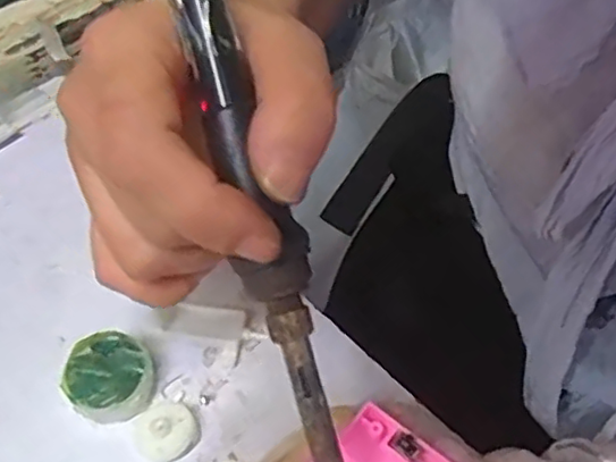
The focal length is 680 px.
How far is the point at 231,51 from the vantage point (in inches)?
7.42

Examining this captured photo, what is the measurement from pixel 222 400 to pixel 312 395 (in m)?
0.094

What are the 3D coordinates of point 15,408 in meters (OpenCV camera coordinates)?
(-0.116, 0.070, 0.273)

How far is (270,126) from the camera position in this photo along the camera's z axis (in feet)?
0.592

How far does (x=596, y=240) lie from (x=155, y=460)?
180mm

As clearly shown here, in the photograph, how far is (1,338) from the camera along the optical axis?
0.293 metres

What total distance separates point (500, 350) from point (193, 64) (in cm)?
26.6

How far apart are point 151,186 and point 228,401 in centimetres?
13.4

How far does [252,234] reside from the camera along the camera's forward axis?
17.3cm

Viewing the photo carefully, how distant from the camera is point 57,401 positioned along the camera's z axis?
0.274m

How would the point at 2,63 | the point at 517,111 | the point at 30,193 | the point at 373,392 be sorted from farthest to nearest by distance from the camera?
the point at 2,63
the point at 30,193
the point at 373,392
the point at 517,111

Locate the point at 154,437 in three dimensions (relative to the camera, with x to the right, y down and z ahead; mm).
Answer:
(-58, 78, 260)

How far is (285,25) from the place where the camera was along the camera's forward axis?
7.68 inches

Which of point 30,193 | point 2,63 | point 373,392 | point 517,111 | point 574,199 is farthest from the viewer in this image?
point 2,63

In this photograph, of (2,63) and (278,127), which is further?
(2,63)

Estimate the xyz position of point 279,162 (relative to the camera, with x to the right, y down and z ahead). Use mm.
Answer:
(-7, -18, 179)

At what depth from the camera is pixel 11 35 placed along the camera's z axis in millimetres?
389

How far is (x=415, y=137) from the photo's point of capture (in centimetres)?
41.3

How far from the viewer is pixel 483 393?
0.382 m

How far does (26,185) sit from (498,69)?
0.231 m

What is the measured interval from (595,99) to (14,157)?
27.6cm

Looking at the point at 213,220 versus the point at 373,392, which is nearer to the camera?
the point at 213,220

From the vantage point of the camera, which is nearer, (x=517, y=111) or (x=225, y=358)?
(x=517, y=111)
